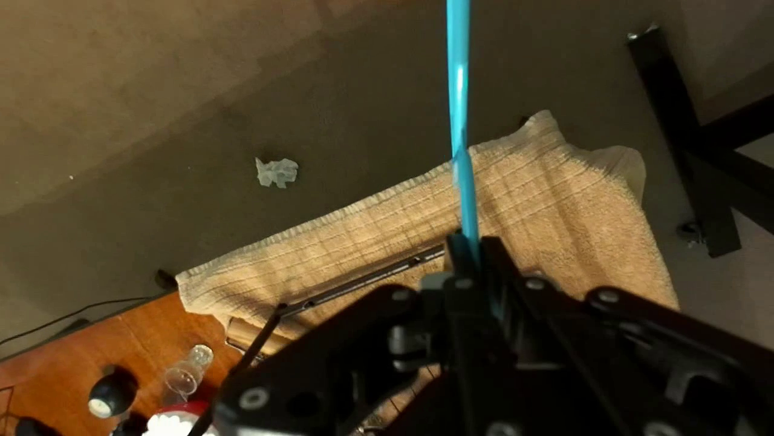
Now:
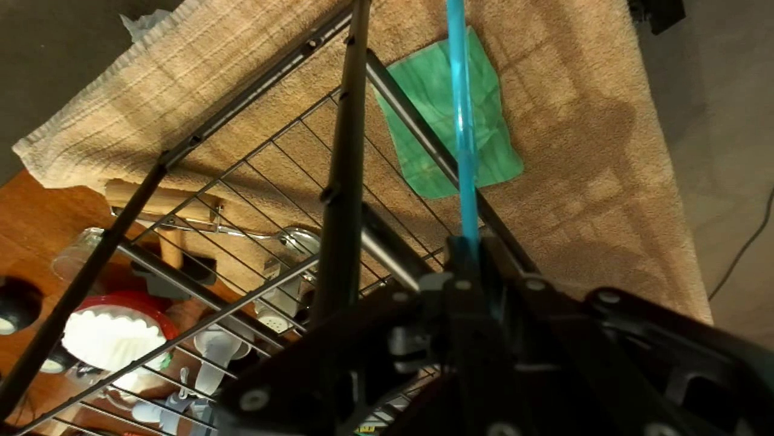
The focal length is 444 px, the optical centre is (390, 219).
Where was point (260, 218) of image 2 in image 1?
hidden
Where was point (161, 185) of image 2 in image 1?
[274, 331]
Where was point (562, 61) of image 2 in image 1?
hidden
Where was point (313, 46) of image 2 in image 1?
[417, 260]
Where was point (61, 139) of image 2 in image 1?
[213, 280]
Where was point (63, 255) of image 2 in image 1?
[175, 366]
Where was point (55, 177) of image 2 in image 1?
[197, 306]
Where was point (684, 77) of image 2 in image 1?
[741, 301]
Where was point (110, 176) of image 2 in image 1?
[237, 315]
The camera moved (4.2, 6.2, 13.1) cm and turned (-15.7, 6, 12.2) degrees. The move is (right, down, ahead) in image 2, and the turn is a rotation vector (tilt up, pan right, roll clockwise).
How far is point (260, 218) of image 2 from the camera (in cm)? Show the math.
In image 1: hidden, so can't triangulate
Depth by eye ~ 56.7 cm
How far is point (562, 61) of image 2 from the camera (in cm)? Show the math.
In image 1: hidden, so can't triangulate
Depth by eye ~ 45.3 cm
